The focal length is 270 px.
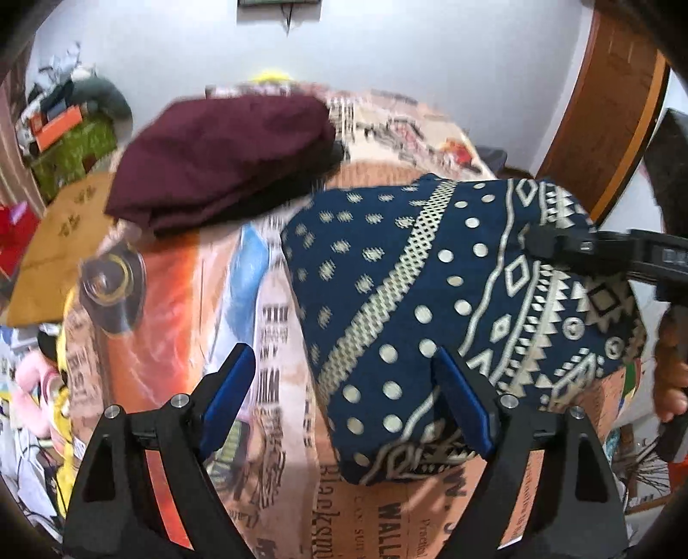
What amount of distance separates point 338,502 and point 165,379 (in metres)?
0.192

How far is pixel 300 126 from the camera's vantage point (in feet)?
0.870

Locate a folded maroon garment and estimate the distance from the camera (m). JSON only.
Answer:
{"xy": [223, 158], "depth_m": 0.246}

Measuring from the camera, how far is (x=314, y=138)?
0.923ft

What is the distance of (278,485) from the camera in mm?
141

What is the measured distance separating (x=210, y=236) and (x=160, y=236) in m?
0.075

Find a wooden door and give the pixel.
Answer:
[601,106]

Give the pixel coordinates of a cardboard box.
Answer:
(56, 258)

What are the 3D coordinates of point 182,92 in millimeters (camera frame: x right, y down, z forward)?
(-880, -1000, 962)

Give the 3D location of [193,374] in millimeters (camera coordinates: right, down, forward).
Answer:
(-146, 94, 213)

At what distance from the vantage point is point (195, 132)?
0.232 m

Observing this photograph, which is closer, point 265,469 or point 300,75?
point 265,469

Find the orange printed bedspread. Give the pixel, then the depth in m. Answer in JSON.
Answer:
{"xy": [172, 301], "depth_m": 0.243}

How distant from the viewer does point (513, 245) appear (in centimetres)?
13.5

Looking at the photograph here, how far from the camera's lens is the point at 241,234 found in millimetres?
311

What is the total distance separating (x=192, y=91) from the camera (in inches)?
38.61

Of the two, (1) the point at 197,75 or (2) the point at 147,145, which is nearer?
(2) the point at 147,145

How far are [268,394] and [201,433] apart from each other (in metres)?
0.137

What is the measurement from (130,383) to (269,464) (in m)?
0.165

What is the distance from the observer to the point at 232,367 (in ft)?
0.302
